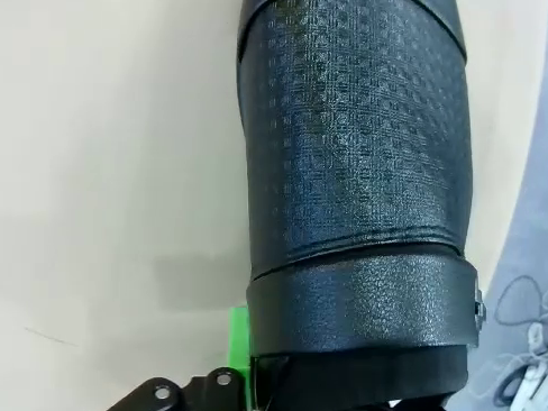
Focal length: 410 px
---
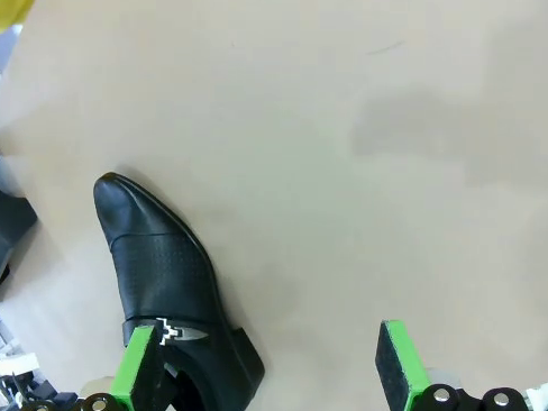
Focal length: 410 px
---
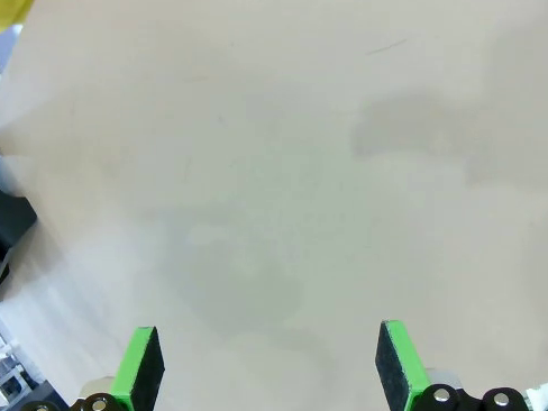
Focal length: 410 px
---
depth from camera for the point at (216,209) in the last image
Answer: Depth: 357 millimetres.
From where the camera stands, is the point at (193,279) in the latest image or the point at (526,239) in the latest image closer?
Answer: I'd say the point at (526,239) in the latest image.
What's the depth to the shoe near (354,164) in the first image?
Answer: Roughly 100 millimetres.
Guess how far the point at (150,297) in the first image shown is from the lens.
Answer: About 179 millimetres.
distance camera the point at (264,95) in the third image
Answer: Maybe 295 millimetres.
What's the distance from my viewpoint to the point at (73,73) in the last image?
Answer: 374 millimetres from the camera.
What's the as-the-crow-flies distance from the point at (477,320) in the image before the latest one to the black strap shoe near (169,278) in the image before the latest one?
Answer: About 264 millimetres.
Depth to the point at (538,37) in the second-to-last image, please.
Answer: I'd estimate 196 millimetres.
